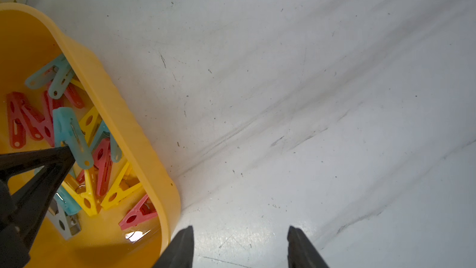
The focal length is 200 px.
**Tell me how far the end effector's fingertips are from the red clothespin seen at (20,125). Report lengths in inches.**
11.1

